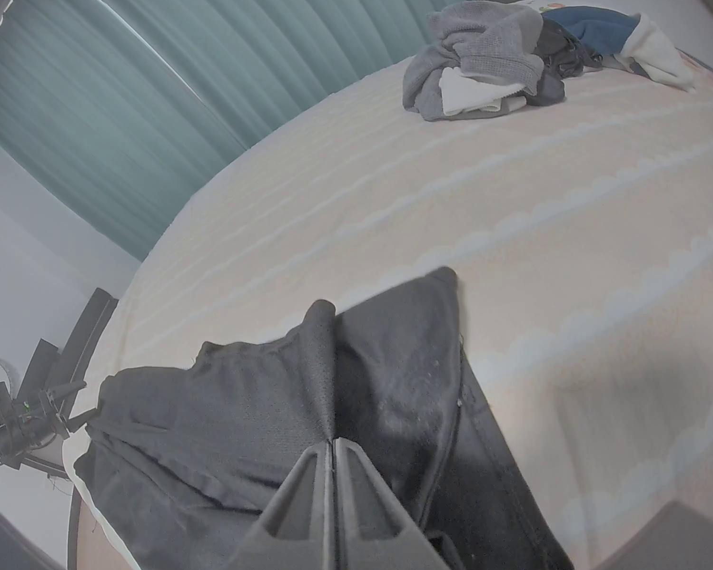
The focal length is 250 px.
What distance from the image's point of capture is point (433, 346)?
0.110 m

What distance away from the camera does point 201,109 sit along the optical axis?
1187 millimetres

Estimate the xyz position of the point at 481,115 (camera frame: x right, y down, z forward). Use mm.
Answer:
(149, -199, 248)

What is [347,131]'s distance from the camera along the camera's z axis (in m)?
0.426

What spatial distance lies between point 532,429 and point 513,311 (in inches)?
2.31

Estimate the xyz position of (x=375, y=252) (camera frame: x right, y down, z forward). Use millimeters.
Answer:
(15, -25, 190)

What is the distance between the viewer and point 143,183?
1.445 m

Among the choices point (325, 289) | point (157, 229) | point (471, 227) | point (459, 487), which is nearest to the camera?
point (459, 487)

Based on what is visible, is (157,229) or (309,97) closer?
(309,97)

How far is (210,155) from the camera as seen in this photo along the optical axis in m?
1.417

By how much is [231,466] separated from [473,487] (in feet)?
0.444

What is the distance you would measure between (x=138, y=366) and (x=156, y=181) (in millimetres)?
1890

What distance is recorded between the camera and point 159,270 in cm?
58.0

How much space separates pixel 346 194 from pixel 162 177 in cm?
198.9

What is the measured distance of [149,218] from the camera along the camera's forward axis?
1.687 m

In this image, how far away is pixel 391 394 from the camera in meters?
0.107

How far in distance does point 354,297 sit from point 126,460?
0.303 meters

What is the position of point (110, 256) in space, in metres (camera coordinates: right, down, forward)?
(-2.301, -0.355, 1.664)

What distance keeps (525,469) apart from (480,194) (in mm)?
178

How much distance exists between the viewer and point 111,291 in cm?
159.7

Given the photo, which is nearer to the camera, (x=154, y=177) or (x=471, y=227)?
(x=471, y=227)

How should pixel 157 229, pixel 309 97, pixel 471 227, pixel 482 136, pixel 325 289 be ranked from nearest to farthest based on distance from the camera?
pixel 471 227, pixel 325 289, pixel 482 136, pixel 309 97, pixel 157 229

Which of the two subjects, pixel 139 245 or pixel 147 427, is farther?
pixel 139 245
